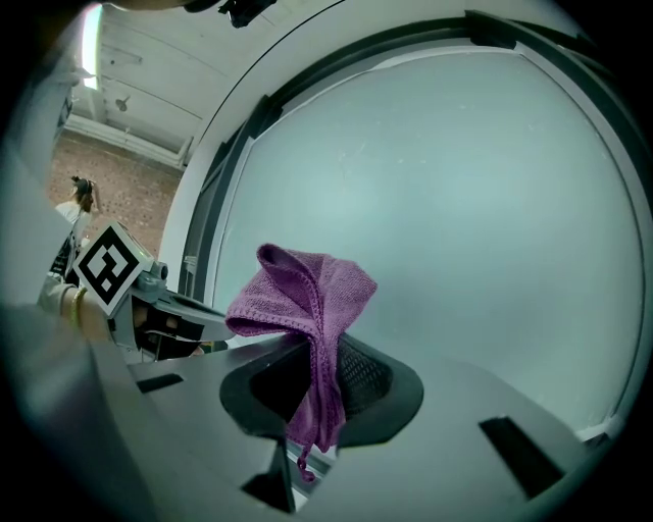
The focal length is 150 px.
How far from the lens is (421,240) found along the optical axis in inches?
9.70

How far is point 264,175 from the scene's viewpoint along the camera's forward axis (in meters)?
0.64

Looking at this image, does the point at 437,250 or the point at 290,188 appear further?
the point at 290,188

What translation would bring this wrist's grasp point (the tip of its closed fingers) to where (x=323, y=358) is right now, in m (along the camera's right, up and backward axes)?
(0.005, -0.009, 0.021)

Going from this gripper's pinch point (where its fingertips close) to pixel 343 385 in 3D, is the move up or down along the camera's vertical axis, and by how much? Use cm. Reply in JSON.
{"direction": "down", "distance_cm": 2.5}

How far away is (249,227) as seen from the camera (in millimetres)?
617

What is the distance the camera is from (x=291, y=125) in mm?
628

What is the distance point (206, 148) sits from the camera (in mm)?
1318

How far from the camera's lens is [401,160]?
0.947 ft

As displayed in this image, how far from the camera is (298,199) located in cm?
45.7

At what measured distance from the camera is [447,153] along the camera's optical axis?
0.760 feet

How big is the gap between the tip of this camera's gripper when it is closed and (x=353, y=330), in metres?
0.21

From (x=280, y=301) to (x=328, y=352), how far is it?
45 mm

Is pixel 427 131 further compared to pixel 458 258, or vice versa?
pixel 427 131

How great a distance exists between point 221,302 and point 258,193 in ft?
1.86

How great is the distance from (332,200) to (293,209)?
14.5 cm

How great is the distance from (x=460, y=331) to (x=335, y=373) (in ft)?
0.75

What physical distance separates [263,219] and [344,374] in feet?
1.92

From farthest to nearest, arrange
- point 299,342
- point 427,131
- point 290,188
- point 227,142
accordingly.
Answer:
point 227,142 > point 290,188 > point 427,131 > point 299,342

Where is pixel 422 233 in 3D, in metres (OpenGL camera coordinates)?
(0.169, 0.044, -0.247)

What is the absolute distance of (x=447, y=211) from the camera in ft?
0.74

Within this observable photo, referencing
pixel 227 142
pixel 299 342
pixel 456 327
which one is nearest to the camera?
pixel 299 342

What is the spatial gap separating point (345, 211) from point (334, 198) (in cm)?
5.7

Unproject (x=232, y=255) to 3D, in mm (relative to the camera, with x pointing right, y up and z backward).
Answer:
(-462, 17, -678)

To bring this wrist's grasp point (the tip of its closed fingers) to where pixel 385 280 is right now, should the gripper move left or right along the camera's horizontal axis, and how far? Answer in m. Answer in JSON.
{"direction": "right", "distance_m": 0.113}

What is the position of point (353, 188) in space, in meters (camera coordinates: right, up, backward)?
(0.063, 0.170, -0.348)
